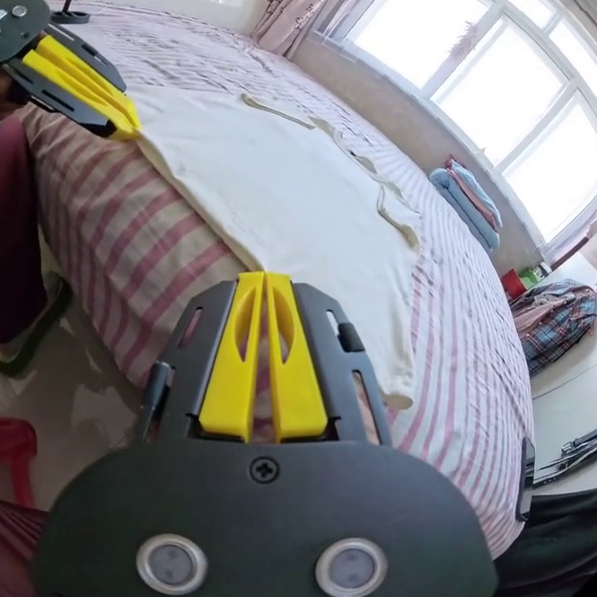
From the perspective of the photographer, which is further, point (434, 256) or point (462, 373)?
point (434, 256)

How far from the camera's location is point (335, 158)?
2.116ft

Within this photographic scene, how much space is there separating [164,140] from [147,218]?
0.439 feet

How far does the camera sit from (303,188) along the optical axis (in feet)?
1.36

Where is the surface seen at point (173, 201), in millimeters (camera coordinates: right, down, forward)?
(-136, -106, 240)

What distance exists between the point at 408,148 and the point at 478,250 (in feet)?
4.26

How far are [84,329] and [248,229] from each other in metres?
0.83

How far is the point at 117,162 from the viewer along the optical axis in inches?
9.03

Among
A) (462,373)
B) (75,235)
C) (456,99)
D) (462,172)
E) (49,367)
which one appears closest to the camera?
(75,235)

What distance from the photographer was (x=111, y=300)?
0.930 ft

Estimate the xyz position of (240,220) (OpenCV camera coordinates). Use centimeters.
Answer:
(-6.5, -8.8, 27.0)

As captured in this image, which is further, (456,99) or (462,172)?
(456,99)

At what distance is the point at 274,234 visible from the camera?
29.2cm

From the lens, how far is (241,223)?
268 mm

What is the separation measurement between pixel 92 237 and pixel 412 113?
2.64 m

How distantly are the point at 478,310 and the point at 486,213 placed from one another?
142.2 centimetres

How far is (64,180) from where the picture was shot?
0.768 ft

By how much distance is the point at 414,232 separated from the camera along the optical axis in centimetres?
59.3

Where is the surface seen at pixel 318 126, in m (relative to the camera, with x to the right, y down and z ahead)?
(0.087, -0.616, 0.779)

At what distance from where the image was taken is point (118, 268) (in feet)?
0.82

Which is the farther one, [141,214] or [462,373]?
[462,373]

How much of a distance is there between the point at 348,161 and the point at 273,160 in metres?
0.40

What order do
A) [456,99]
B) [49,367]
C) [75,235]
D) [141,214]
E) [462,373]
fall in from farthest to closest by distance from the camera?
[456,99] → [49,367] → [462,373] → [75,235] → [141,214]
